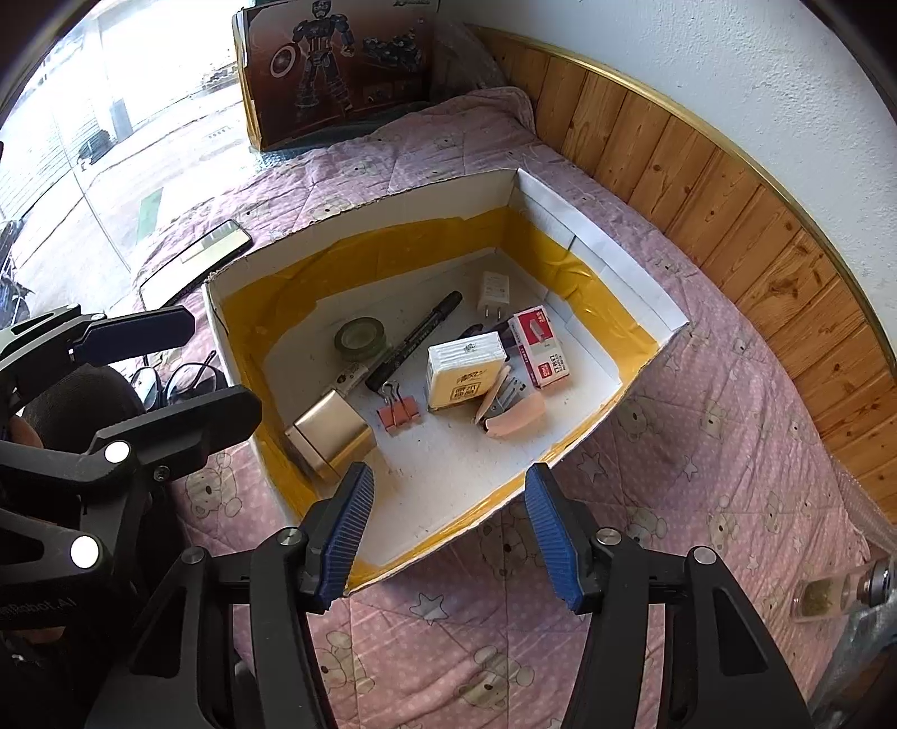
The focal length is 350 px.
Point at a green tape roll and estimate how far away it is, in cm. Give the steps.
Pixel: (362, 338)
Opposite edges: (339, 352), (383, 326)
Span in pixels = sqrt((383 - 339)**2 + (352 - 326)**2) = 51 px
True span ~ 4.7 cm
Depth = focal length * true span / span in pixels = 350 * 4.7 / 51 = 32.3 cm
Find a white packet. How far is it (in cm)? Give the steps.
Pixel: (466, 376)
Opposite edges: (427, 380), (505, 359)
Span in pixels = sqrt((505 - 427)**2 + (380 - 359)**2) = 81 px
True span ~ 5.8 cm
Depth = focal length * true span / span in pixels = 350 * 5.8 / 81 = 25.1 cm
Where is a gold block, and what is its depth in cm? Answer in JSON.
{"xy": [331, 443], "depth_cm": 22.8}
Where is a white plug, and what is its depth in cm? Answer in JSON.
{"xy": [494, 298], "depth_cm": 33.7}
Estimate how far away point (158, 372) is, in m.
0.278
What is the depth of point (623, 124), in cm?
42.4
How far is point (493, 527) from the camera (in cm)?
25.7
